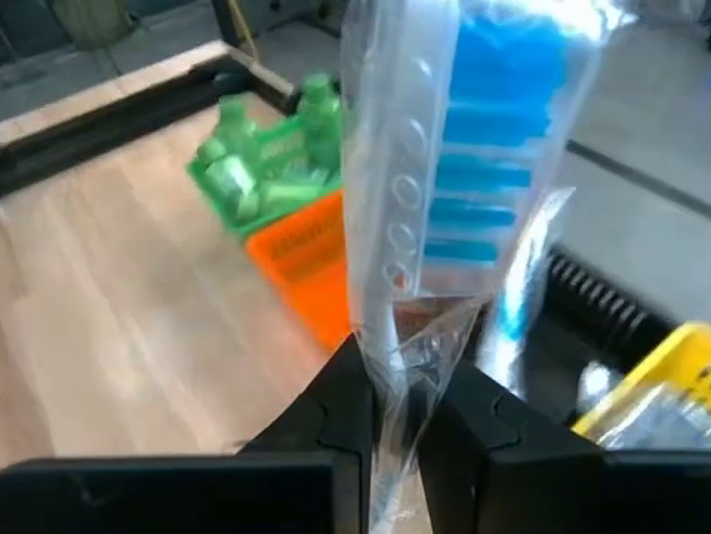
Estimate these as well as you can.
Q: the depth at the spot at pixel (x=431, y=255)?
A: That's 76 mm.
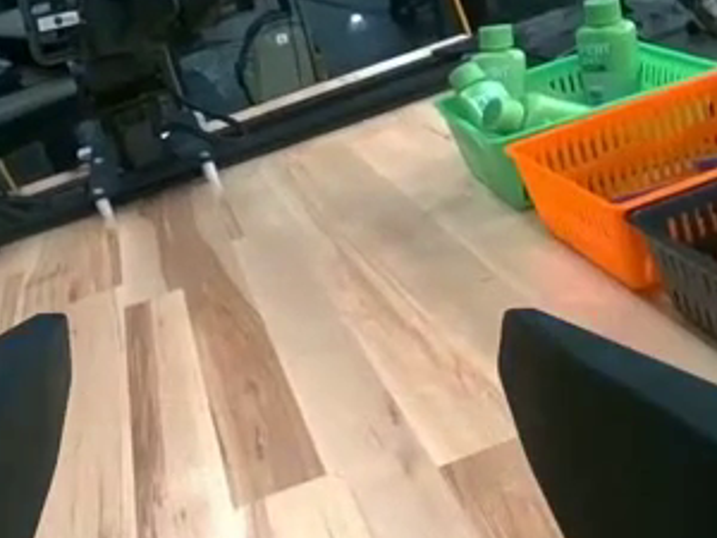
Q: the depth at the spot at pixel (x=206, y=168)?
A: That's 724 mm.
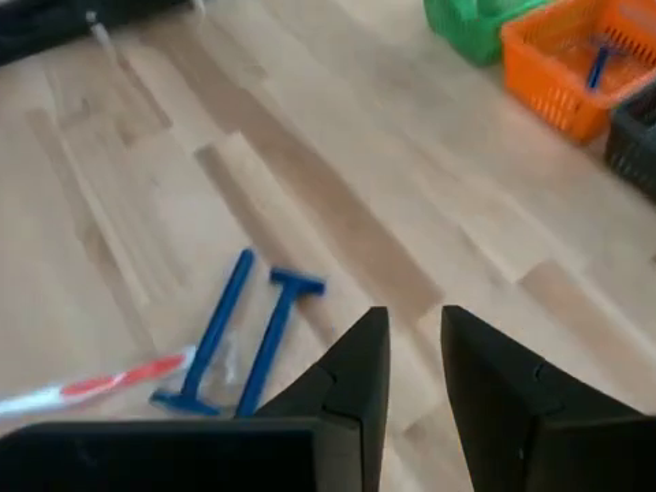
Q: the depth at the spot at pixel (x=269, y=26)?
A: That's 483 mm.
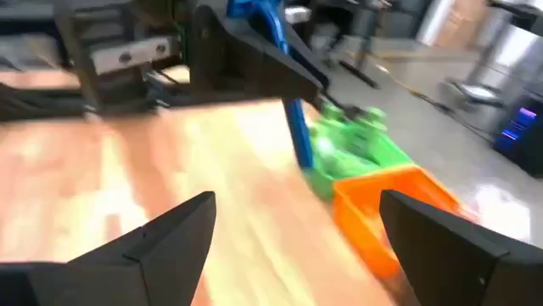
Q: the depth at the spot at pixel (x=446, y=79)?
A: That's 3613 mm.
